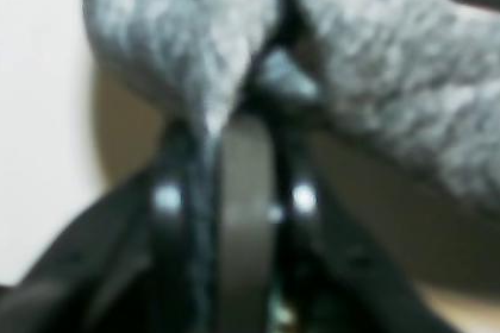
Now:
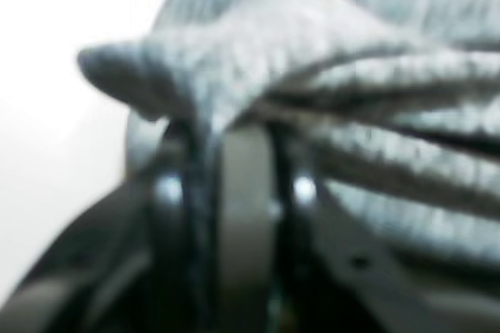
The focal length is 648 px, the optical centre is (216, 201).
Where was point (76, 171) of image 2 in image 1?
out of view
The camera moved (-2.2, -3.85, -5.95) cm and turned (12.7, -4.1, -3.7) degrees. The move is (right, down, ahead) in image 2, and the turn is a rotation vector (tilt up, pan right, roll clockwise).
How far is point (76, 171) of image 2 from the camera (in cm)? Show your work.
In image 1: out of view, so can't triangulate
Estimated depth: about 23.7 cm
